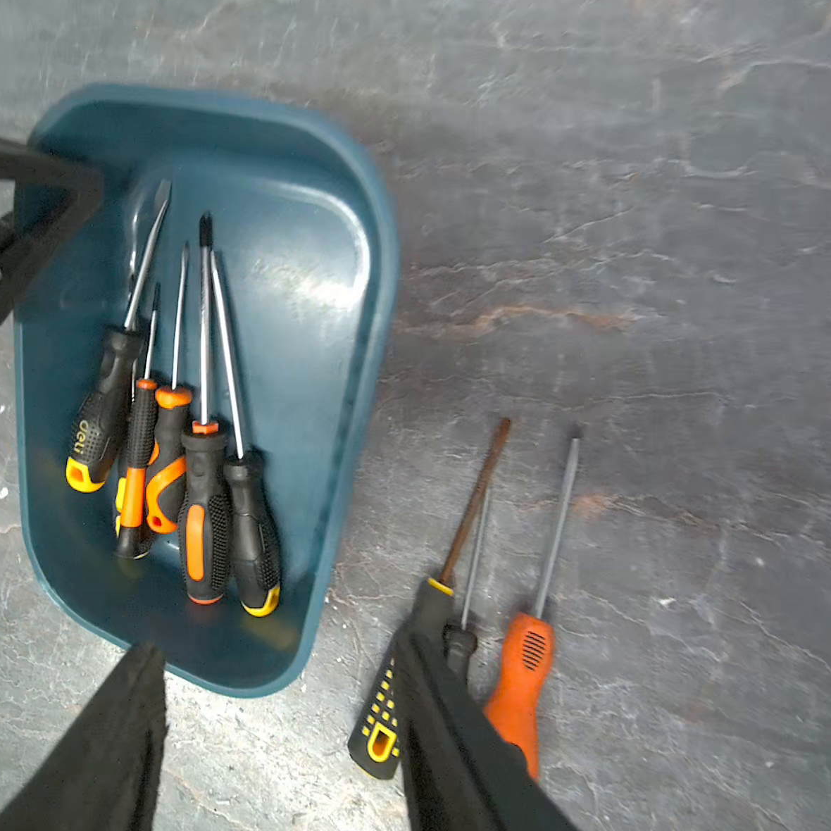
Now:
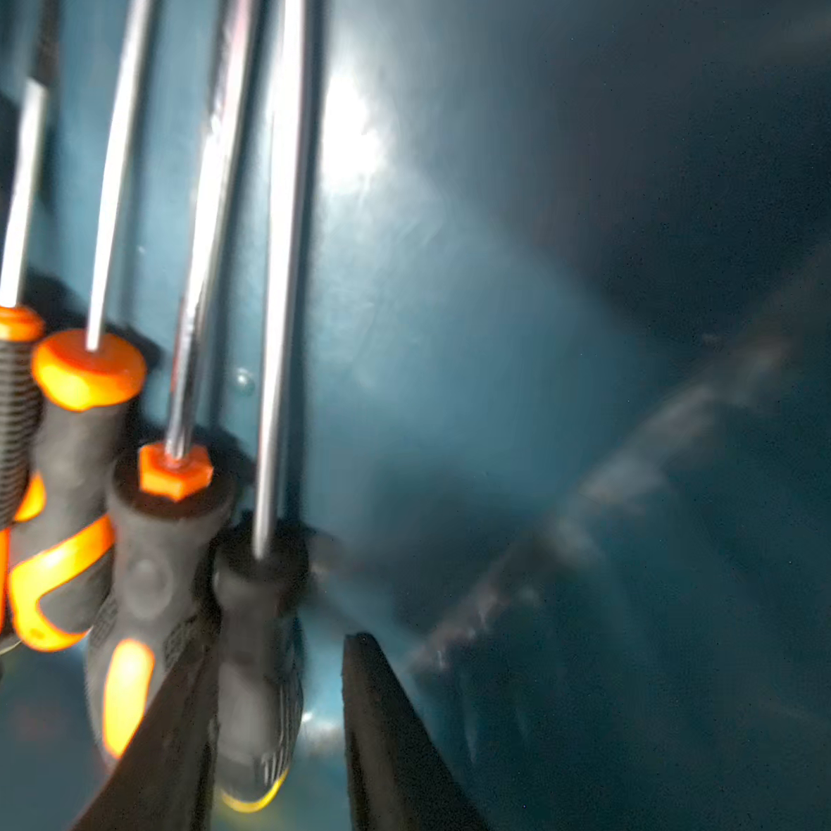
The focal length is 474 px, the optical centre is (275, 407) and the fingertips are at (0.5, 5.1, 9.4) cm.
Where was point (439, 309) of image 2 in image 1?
[283, 349]
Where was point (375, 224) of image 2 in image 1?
[257, 328]
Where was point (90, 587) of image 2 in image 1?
[177, 490]
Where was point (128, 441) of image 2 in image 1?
[188, 426]
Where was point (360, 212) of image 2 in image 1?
[250, 330]
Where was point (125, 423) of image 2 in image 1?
[186, 415]
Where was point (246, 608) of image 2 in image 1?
[238, 480]
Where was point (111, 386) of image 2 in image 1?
[180, 398]
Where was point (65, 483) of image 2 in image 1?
[166, 439]
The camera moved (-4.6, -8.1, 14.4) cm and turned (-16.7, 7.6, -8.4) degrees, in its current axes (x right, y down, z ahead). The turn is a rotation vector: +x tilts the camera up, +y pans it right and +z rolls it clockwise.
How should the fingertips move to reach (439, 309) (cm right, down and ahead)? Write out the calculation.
Same point in image 1: (283, 349)
Lens distortion: small
With the camera's turn undone = (283, 349) rotated by (16.7, -7.6, 8.4) degrees = (238, 196)
Disparity in x = 238 - 439 = -201 px
Pixels from centre = 238 - 275 = -37 px
Depth = (focal length * move right - pixels from centre * move ahead) / disparity = (474 * (-4.6) - (-37) * 14.4) / (-201) = (-2180.4 - (-532.8)) / (-201) = -1647.6 / (-201) = 8.2 cm
Right of the camera = (x - centre x) * depth / focal length = (439 - 275) * 8.2 / 474 = 2.8 cm
Down from the camera = (y - centre y) * depth / focal length = (309 - 407) * 8.2 / 474 = -1.7 cm
From the fingertips = (right, down, depth) - fingertips = (2.8, -1.7, 8.2) - (0.5, 5.1, 9.4) = (2.3, -6.8, -1.2) cm
Would closing now pinch that exact spot? no
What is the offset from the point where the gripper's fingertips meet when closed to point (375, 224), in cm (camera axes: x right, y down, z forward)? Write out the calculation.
Same point in image 1: (257, 328)
Lens distortion: small
With the camera's turn undone = (257, 328) rotated by (16.7, -7.6, 8.4) degrees = (212, 165)
Disparity in x = 212 - 375 = -163 px
Pixels from centre = 212 - 275 = -63 px
Depth = (focal length * move right - pixels from centre * move ahead) / disparity = (474 * (-4.6) - (-63) * 14.4) / (-163) = (-2180.4 - (-907.2)) / (-163) = -1273.2 / (-163) = 7.8 cm
Right of the camera ~ 1.6 cm
Down from the camera ~ -2.8 cm
From the fingertips = (right, down, depth) - fingertips = (1.6, -2.8, 7.8) - (0.5, 5.1, 9.4) = (1.1, -7.9, -1.6) cm
Would closing now pinch that exact spot? no
